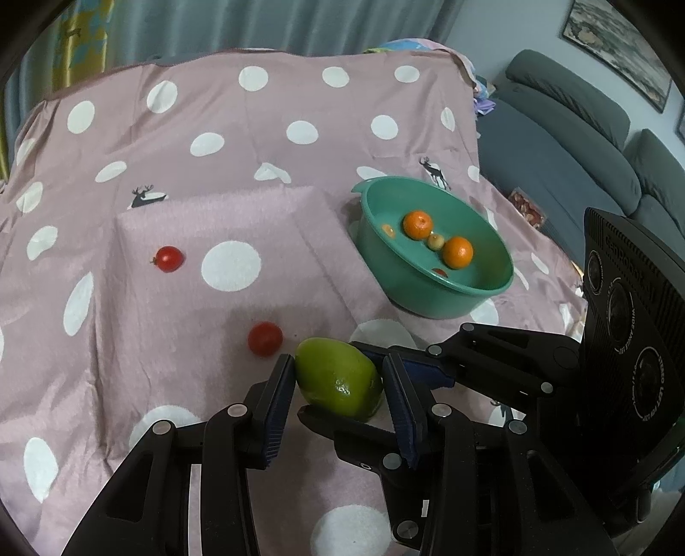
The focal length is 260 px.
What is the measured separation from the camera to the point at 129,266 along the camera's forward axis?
221mm

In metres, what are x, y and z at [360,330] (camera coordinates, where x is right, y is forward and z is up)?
(0.018, 0.236, -0.035)

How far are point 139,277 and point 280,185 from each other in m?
0.212

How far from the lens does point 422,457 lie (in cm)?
6.5

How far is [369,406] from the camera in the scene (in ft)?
0.361

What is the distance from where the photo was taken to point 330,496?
15.3 cm

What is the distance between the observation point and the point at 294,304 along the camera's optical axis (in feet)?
0.847

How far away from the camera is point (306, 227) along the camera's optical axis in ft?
1.012

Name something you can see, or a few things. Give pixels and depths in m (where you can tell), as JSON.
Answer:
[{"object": "grey sofa", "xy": [556, 150]}, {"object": "green bowl", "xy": [505, 274], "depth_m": 0.279}, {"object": "raised square block", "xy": [214, 205], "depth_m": 0.287}, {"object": "green mango", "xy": [338, 377], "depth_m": 0.109}]

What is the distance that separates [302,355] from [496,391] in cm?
9.6

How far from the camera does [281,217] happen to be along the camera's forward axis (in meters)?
0.322

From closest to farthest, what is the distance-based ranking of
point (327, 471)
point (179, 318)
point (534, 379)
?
1. point (534, 379)
2. point (327, 471)
3. point (179, 318)

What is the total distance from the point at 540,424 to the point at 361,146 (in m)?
0.589

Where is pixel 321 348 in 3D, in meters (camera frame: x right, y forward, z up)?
(-0.009, 0.117, -0.025)

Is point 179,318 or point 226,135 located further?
point 226,135

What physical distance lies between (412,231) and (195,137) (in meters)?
0.443

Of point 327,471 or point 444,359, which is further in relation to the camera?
point 327,471

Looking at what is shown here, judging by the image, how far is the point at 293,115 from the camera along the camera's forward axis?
475mm
